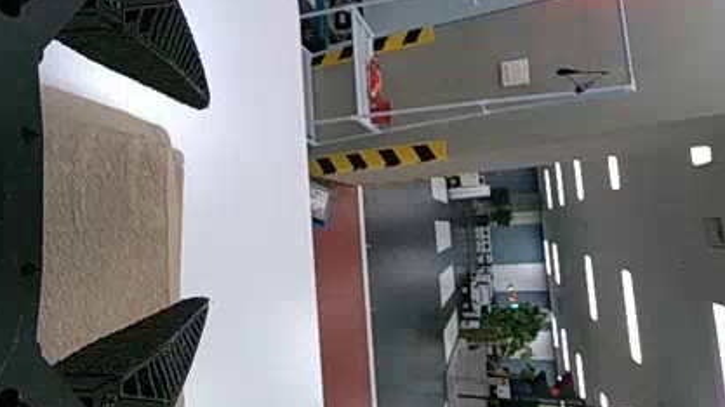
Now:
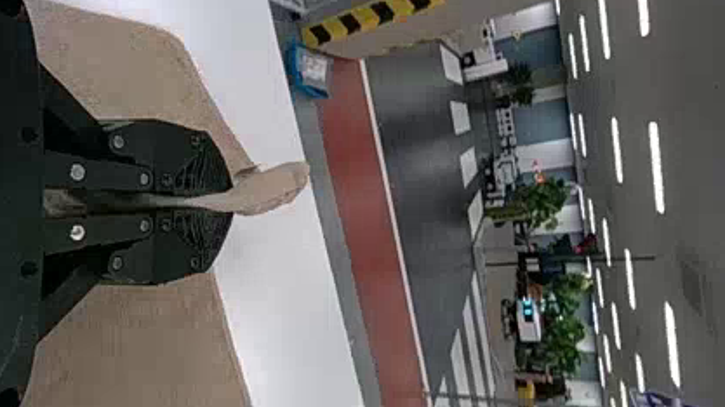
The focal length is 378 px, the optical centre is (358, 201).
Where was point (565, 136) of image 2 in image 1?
[540, 260]
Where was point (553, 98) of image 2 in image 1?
[529, 222]
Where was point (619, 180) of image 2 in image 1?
[594, 317]
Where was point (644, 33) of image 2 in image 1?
[615, 188]
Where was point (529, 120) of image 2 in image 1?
[506, 240]
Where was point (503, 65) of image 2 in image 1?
[486, 191]
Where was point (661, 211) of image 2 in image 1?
[638, 361]
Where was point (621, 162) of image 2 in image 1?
[595, 299]
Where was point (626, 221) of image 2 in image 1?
[602, 364]
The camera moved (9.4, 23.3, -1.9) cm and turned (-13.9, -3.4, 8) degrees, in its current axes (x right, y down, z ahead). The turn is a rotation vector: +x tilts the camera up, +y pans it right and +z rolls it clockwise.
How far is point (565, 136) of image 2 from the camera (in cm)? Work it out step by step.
Same point in image 1: (540, 260)
Lens distortion: small
Without the rotation = (540, 260) rotated by (13.9, 3.4, -8) degrees = (569, 140)
Disparity in x = 569 - 565 = 4 px, too small to triangulate
Depth by eye ≈ 1261.2 cm
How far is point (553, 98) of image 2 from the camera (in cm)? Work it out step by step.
Same point in image 1: (529, 222)
Lens distortion: small
Without the rotation = (529, 222) rotated by (13.9, 3.4, -8) degrees = (556, 102)
Disparity in y = 102 - 98 = 4 px, too small to triangulate
Depth by eye ≈ 1258.0 cm
